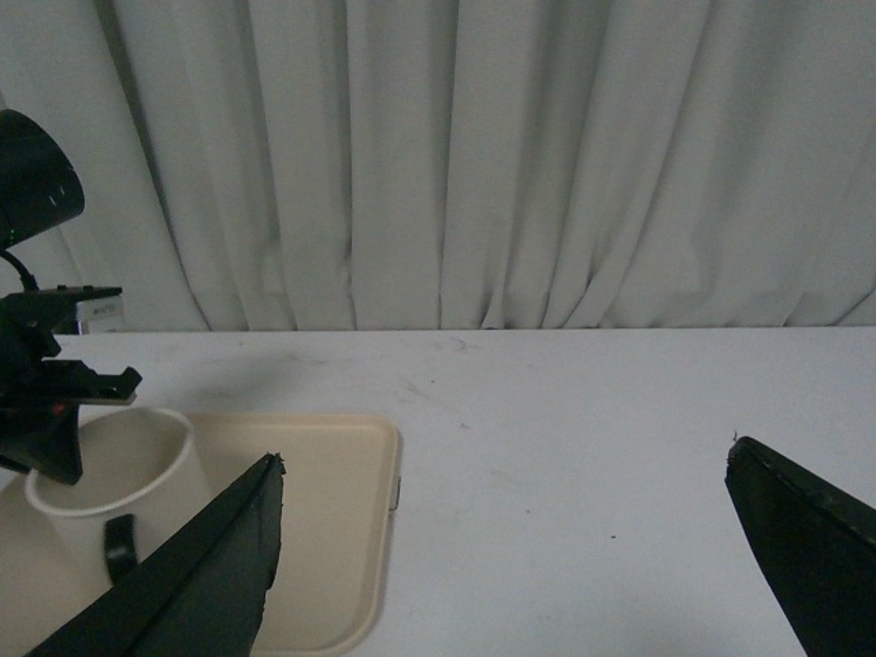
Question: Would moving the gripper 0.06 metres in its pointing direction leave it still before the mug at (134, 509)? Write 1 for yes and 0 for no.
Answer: 1

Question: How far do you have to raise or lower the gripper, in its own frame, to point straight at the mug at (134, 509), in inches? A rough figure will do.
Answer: Down: 7 inches.

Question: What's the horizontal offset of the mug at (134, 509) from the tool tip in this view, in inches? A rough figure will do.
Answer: Left: 7 inches.

